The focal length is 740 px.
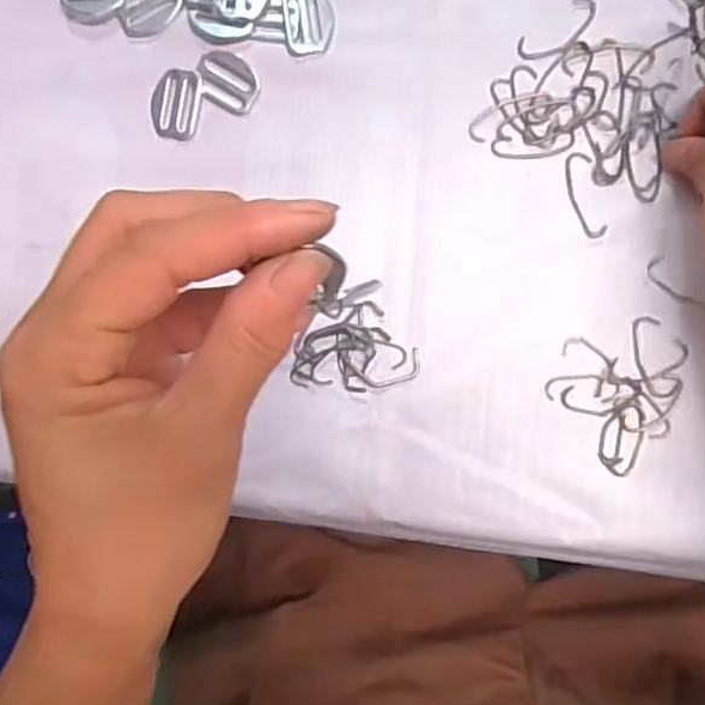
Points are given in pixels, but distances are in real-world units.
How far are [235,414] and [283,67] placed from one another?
0.754 ft

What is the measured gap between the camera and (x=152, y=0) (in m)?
0.355

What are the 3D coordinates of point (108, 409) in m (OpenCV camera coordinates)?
(-0.058, 0.013, 0.172)

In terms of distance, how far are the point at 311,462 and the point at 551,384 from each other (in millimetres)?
116

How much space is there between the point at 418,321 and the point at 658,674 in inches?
10.80

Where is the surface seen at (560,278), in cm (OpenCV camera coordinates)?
(9.4, -3.4, 34.0)

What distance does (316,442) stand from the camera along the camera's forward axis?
1.140 ft

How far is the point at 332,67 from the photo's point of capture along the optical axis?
1.156ft

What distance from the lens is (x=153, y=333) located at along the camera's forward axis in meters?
0.210

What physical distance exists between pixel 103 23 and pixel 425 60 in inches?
6.28

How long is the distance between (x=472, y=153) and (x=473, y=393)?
0.367 ft

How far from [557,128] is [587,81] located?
2.5 centimetres

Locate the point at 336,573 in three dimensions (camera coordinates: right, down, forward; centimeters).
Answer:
(-1.0, 12.5, 41.5)

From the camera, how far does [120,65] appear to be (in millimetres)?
358

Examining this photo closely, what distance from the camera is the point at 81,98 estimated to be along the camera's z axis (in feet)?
1.187

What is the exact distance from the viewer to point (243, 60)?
1.152 ft

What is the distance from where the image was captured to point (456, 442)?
342 mm

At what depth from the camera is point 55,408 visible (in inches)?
6.67
